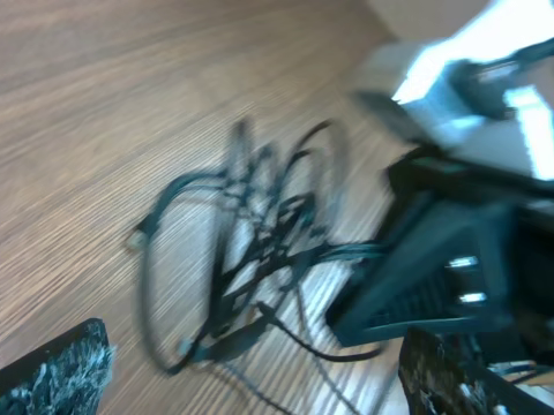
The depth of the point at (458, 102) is 14 centimeters.
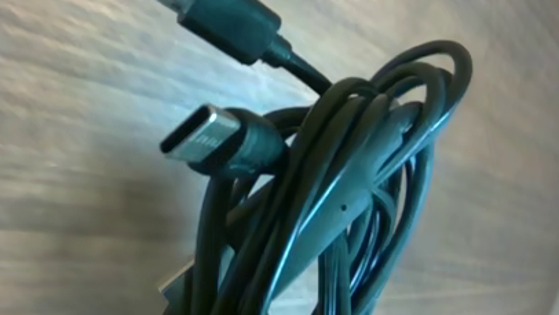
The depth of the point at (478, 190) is 43 centimeters.
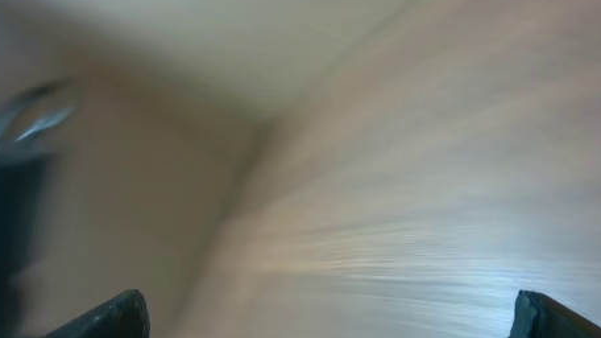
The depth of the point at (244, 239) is 71 centimeters.
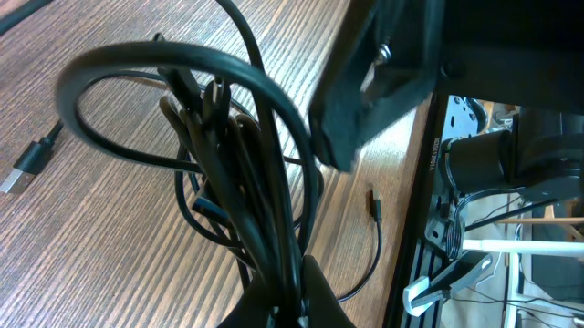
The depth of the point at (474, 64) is 10 centimeters.
